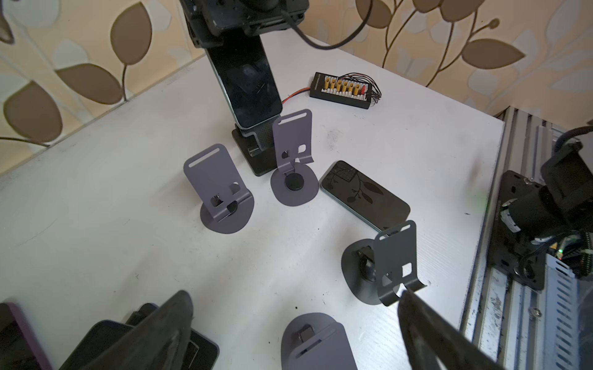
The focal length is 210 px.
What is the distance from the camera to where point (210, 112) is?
44.3cm

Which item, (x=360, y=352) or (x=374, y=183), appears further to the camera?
(x=374, y=183)

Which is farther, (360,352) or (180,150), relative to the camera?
(180,150)

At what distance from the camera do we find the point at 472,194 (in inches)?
14.66

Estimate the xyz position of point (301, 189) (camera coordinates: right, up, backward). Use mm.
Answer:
(11, -10, -361)

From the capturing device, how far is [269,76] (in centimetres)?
27.9

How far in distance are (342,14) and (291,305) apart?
697 millimetres

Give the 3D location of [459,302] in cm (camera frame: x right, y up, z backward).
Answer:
(22.7, -15.5, -28.7)

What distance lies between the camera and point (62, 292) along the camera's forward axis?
27.2 cm

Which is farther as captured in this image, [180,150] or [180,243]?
[180,150]

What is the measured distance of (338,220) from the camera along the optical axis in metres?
0.338

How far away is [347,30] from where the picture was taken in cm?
60.9

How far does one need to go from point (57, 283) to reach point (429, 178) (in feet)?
1.945

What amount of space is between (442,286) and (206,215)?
1.197ft

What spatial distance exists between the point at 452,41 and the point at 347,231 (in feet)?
1.664

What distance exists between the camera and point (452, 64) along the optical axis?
1.688ft

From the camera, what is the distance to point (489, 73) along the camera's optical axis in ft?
1.589

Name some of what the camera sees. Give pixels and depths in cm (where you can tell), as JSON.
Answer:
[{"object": "dark phone", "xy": [251, 86], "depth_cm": 27.2}, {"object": "black stand", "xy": [256, 157]}, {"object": "board", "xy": [345, 91], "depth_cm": 47.4}]
